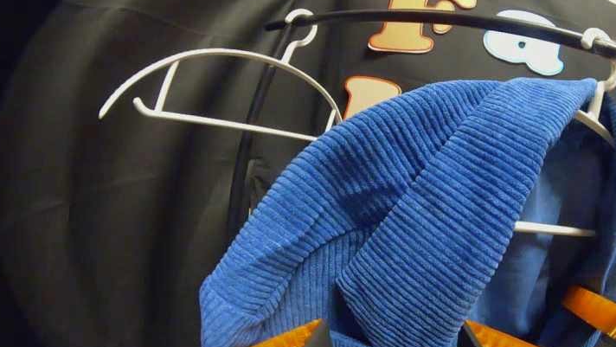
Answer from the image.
(1) Locate a black rail and estimate the distance from the camera (mm). (Use 'N/A' if it's out of view.)
Solution: 455,19, 184 mm
(2) Which is more close to camera, the spot at 299,346 or the spot at 593,163?
Solution: the spot at 299,346
